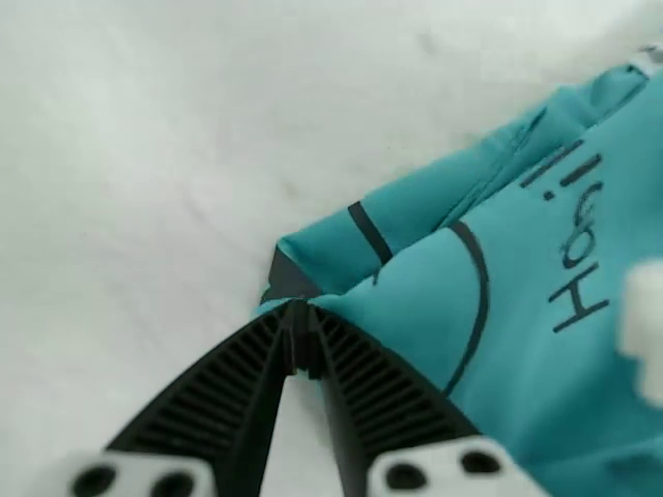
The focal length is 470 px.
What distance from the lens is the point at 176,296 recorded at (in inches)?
6.24

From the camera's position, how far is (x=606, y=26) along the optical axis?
0.13 meters

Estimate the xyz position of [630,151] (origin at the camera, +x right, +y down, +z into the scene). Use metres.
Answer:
(0.078, -0.025, 0.123)

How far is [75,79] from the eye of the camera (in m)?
0.14

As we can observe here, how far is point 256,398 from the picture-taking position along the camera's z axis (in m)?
0.09

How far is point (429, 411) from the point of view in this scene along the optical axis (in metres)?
0.09

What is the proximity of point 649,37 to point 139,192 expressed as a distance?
0.513ft

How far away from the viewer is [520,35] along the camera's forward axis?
13.2 cm

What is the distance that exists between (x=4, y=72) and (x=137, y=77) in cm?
4.1

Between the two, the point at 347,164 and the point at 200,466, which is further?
the point at 347,164

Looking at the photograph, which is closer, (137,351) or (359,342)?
(359,342)

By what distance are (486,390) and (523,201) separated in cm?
5.5

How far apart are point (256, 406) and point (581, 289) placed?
96 millimetres

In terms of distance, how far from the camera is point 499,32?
0.432 feet

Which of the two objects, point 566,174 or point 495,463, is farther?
point 566,174

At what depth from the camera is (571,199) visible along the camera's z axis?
127 mm

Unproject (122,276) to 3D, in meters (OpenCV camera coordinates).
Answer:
(-0.070, 0.009, 0.157)

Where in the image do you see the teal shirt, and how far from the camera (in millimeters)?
(497, 300), 129 millimeters
